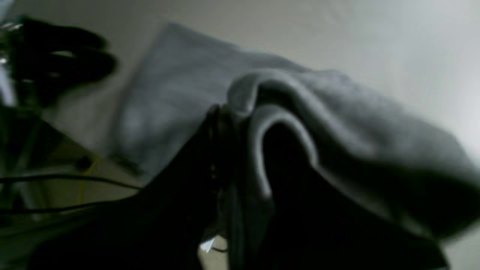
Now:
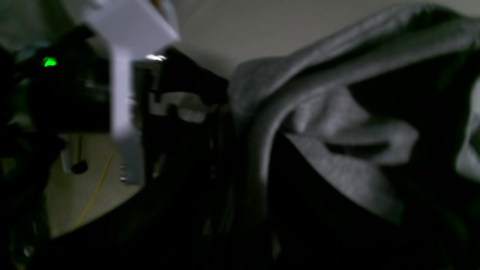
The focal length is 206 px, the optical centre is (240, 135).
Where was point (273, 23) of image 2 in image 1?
[101, 21]
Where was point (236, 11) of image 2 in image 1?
[75, 22]
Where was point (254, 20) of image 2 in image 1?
[89, 23]
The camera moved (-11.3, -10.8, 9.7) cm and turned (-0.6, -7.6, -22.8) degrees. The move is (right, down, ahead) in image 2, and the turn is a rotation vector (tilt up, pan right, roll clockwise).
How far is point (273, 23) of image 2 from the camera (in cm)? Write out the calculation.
In image 1: (101, 21)
Lens distortion: small
Corrected for the turn = (101, 21) rotated by (0.6, 7.6, 22.8) degrees = (187, -12)
Disparity in x = 187 − 273 = -86 px
Pixels from centre = 187 − 240 = -53 px
Depth = (focal length × move right − pixels from centre × move ahead) / disparity = (206 × (-11.3) − (-53) × 9.7) / (-86) = (-2327.8 − (-514.1)) / (-86) = -1813.7 / (-86) = 21.1 cm
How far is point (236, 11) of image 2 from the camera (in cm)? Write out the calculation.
In image 1: (75, 22)
Lens distortion: small
Corrected for the turn = (75, 22) rotated by (0.6, 7.6, 22.8) degrees = (165, -19)
Disparity in x = 165 − 236 = -71 px
Pixels from centre = 165 − 240 = -75 px
Depth = (focal length × move right − pixels from centre × move ahead) / disparity = (206 × (-11.3) − (-75) × 9.7) / (-71) = (-2327.8 − (-727.5)) / (-71) = -1600.3 / (-71) = 22.5 cm
